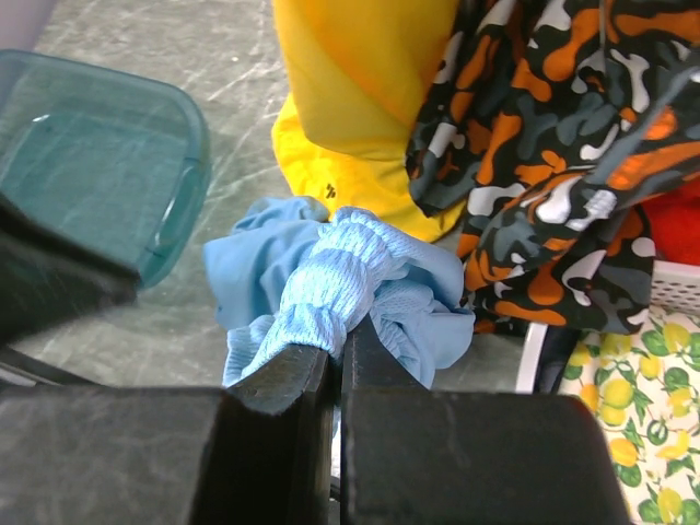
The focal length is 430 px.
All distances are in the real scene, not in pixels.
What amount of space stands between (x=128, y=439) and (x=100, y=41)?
0.75 m

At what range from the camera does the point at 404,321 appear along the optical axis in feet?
0.52

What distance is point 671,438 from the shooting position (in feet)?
1.14

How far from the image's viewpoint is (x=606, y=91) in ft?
1.12

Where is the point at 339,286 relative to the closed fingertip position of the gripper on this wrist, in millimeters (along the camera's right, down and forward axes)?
(0, -12, -33)

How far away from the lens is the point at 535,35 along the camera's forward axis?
0.34 metres

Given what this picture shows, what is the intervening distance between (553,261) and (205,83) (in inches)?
18.81

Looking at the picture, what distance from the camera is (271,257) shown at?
402 mm

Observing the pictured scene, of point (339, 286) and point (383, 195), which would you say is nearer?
point (339, 286)

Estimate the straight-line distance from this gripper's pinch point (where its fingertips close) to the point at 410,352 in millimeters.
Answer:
31

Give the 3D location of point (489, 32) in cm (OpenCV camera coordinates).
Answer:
(10.2, -17.8, 33.2)

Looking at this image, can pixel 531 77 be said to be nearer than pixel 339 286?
No

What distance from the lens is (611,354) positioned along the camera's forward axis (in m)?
0.36

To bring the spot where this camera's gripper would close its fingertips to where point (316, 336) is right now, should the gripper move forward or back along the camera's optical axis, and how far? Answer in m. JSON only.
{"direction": "back", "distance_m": 0.043}

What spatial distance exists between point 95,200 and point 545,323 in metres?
0.54

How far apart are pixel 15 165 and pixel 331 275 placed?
2.173ft

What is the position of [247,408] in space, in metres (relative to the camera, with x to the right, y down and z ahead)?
(-0.011, 0.014, 0.042)

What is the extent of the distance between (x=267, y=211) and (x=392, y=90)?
21.0cm

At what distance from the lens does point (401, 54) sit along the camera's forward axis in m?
0.29

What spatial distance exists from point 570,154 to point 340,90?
218mm

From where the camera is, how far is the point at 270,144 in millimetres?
518

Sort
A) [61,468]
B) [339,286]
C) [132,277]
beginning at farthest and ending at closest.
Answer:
[132,277], [339,286], [61,468]

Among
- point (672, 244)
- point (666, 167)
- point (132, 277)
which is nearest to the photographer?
point (666, 167)

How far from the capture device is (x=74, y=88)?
53.1 cm

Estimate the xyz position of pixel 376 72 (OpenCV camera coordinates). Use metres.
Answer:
(0.012, -0.121, 0.277)

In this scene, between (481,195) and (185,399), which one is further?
(481,195)

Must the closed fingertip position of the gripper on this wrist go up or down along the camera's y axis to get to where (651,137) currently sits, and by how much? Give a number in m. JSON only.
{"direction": "up", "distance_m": 0.072}
